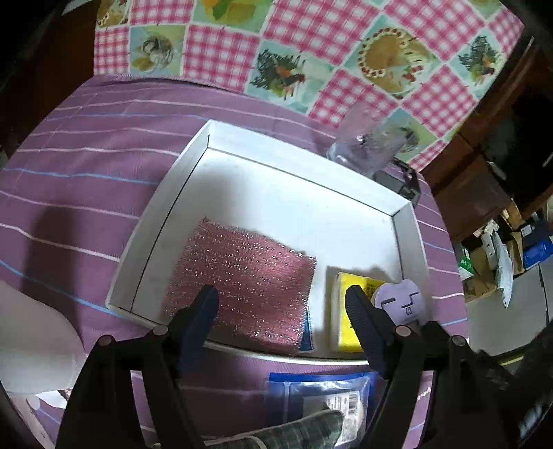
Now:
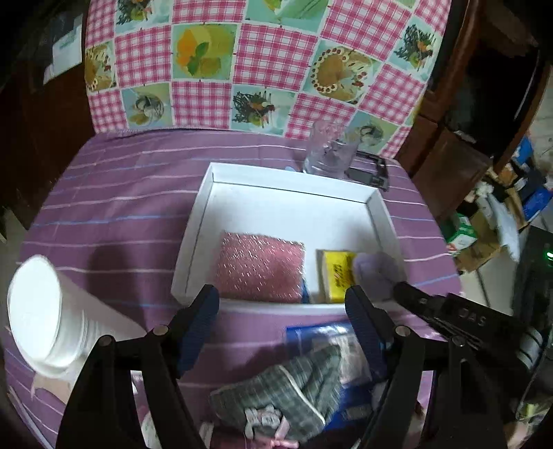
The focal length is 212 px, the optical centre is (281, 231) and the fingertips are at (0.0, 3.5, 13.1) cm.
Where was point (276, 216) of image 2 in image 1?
[281, 209]
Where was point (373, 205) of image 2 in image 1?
[401, 221]
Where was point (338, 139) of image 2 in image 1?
[372, 133]
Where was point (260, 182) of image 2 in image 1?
[269, 159]
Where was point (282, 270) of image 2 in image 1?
[280, 293]
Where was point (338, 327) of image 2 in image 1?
[341, 381]
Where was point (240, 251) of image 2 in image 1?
[221, 252]
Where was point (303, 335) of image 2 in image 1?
[293, 390]
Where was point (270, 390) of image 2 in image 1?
out of view
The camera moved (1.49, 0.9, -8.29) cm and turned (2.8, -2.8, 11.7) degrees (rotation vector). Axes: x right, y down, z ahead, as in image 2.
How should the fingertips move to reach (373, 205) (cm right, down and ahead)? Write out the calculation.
Match in image 1: (401, 221)
Lens distortion: too large to triangulate
Depth: about 32.4 cm
Right of the camera: about 15.3 cm
Down from the camera: about -4.3 cm
From the fingertips = (right, down, depth) - fingertips = (15.3, -4.3, 32.4) - (0.0, 3.5, 13.1) = (15.3, -7.8, 19.3) cm
Between the fingers? no
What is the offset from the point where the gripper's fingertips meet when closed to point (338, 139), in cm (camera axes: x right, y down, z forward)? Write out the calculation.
Match in image 1: (372, 133)
Lens distortion: too large to triangulate
Depth: about 29.1 cm
Right of the camera: about 8.6 cm
Down from the camera: about -14.0 cm
From the fingertips = (right, down, depth) - fingertips = (8.6, -14.0, 29.1) - (0.0, 3.5, 13.1) = (8.6, -17.5, 16.0) cm
Between the fingers? no
